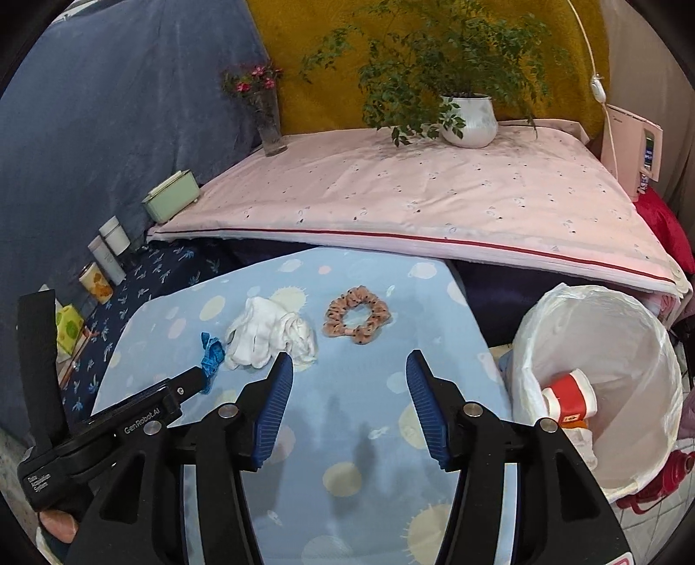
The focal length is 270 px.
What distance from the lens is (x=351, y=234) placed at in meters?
0.404

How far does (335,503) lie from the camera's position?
177 millimetres

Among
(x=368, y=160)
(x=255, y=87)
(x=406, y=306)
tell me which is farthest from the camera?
(x=255, y=87)

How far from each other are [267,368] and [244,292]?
0.158 metres

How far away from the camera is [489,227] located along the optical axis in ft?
1.055

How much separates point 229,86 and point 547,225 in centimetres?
113.8

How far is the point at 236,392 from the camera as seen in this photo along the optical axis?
28.2 cm

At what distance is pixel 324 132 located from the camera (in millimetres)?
1003

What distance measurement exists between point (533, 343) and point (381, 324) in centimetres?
16.7

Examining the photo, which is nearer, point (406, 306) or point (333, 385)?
point (333, 385)

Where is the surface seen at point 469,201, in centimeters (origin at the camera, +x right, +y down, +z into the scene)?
(19.0, -14.4, 38.0)

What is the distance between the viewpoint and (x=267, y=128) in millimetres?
897

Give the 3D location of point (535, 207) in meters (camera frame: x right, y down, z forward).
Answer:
(0.296, -0.136, 0.339)

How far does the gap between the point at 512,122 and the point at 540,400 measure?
0.872 meters

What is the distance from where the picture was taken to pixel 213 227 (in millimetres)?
563

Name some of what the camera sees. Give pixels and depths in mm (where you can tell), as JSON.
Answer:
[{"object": "lined bin", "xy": [643, 348]}, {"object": "red-and-white cup", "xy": [569, 398], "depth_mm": 276}]

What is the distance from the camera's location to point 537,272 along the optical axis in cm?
30.6

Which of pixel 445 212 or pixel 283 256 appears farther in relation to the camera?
pixel 283 256
